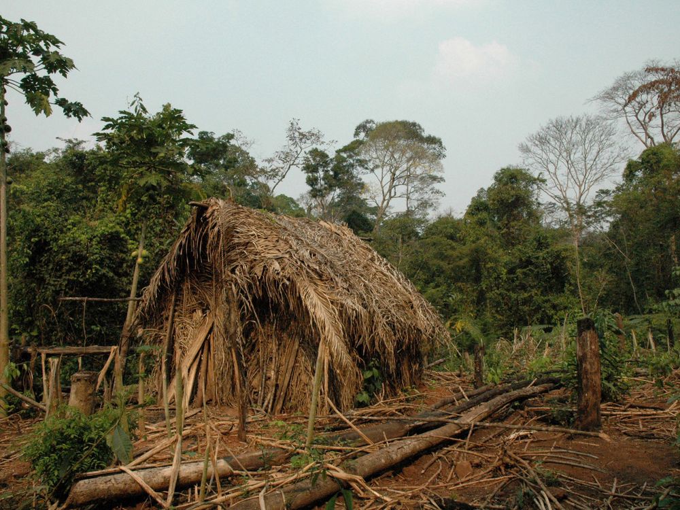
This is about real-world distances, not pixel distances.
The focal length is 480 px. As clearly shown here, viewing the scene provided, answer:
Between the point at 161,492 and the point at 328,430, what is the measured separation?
1.98 metres

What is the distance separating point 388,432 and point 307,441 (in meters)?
1.13

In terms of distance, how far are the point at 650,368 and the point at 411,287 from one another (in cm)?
376

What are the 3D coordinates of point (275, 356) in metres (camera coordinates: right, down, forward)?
(-0.90, 1.40, 6.59)

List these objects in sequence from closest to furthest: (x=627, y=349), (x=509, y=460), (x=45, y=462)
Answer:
(x=45, y=462)
(x=509, y=460)
(x=627, y=349)

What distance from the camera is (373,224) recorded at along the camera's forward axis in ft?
102

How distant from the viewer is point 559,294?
16.5 meters

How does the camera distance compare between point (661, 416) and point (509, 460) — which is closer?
point (509, 460)

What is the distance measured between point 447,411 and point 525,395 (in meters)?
1.26

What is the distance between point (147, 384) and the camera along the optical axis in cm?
792

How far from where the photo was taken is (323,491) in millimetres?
3676

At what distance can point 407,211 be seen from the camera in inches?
1227

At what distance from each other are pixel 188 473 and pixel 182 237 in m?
3.76

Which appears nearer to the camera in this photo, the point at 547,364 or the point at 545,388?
the point at 545,388

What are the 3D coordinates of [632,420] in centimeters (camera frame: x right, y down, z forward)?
(354, 201, 578)

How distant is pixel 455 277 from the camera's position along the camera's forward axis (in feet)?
58.1

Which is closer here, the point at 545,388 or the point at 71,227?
the point at 545,388

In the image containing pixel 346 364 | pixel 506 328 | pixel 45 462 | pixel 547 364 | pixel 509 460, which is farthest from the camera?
pixel 506 328

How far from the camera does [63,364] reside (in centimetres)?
868

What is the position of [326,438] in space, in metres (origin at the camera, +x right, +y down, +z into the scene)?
(-0.14, 1.84, 4.79)

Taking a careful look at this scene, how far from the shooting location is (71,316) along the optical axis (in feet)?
29.5

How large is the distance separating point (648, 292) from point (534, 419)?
50.5 feet

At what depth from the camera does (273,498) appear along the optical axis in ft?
11.3
